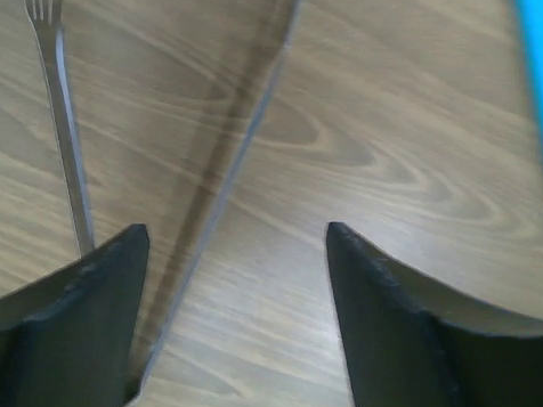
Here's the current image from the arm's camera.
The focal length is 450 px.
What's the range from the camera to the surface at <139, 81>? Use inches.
Maybe 9.5 in.

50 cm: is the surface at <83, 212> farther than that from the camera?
Nope

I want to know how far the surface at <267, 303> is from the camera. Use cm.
It's about 27.8 cm away.

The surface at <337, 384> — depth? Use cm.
Roughly 29.3 cm from the viewpoint.

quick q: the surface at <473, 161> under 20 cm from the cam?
Nope

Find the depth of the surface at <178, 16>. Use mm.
Maybe 235 mm.

